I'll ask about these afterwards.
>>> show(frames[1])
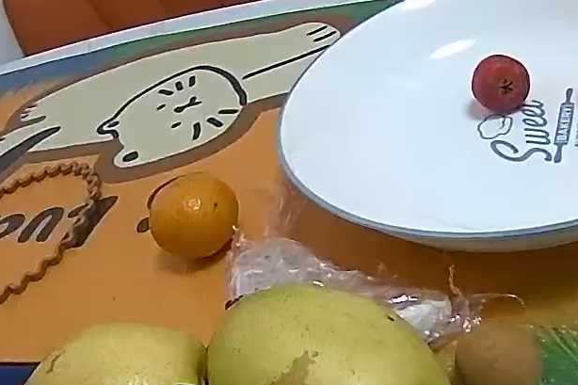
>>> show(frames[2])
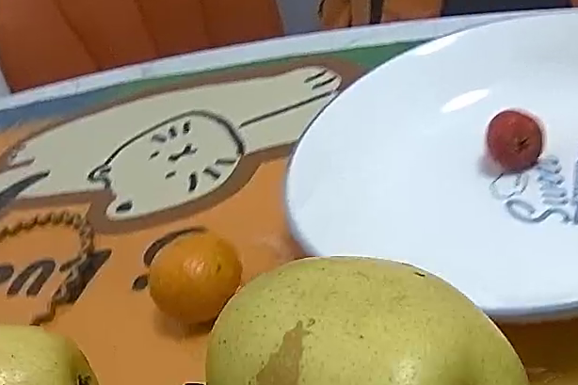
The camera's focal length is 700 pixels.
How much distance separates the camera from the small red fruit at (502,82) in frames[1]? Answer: 309 millimetres
